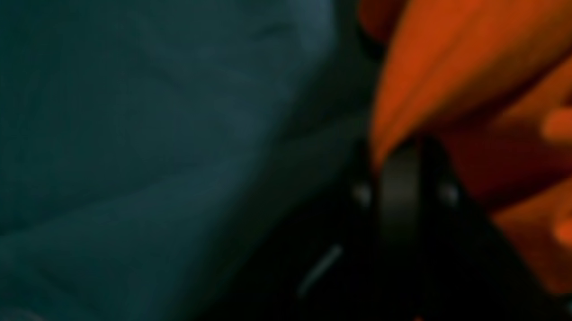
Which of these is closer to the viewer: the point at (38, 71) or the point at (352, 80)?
The point at (352, 80)
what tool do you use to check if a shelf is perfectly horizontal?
a spirit level
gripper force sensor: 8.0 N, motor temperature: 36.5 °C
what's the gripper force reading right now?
the gripper force is 8.0 N.
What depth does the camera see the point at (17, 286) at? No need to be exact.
21 cm
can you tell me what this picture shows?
it's a dark, blurry close-up with folded orange material on the right, a dark teal surface on the left and something black with shiny spots near the bottom.
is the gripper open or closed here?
can't tell from this photo
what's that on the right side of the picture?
bright orange cloth-like material
